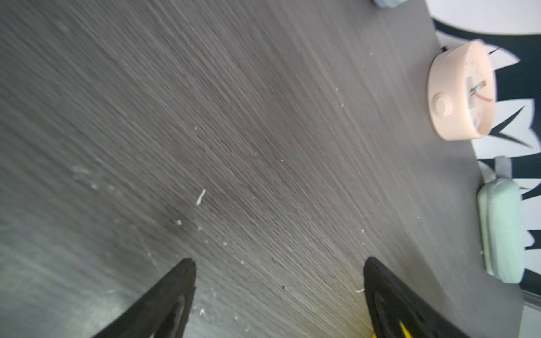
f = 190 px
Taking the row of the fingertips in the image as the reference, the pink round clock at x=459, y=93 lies above it.
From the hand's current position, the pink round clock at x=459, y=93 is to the right.
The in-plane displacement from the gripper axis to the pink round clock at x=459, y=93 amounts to 9.3 inches to the right and 2.2 inches up.
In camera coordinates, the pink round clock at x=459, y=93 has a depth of 9.3 inches.
